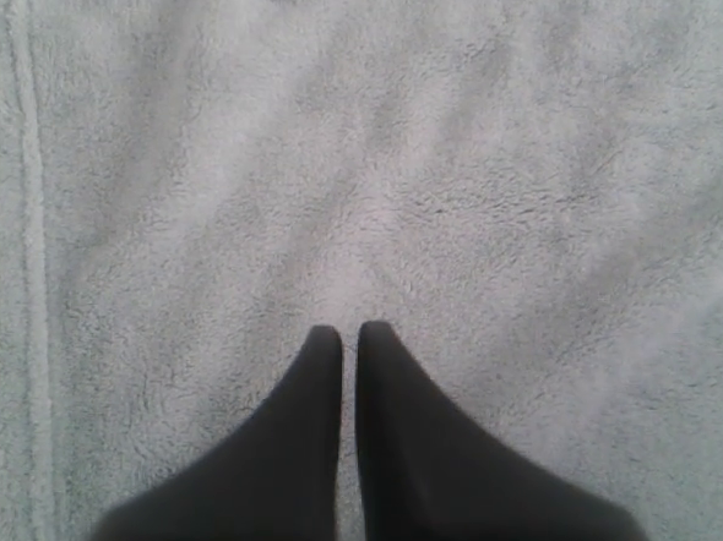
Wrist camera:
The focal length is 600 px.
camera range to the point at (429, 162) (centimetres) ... 20.4
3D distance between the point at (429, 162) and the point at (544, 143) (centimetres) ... 4.0
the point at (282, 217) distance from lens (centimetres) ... 19.8
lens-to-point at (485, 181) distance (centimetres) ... 20.3
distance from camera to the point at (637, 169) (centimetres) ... 20.5
